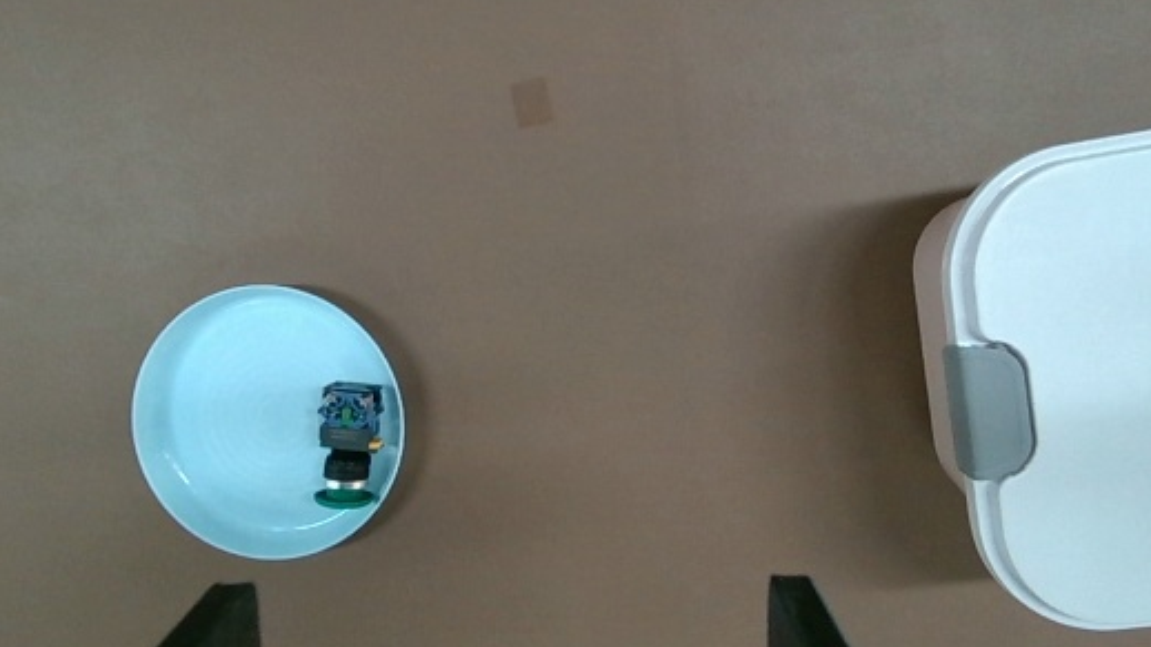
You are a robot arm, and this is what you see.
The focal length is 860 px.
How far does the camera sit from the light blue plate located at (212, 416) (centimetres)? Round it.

The depth is 59 cm.

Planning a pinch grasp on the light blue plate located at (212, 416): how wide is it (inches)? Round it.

About 7 in.

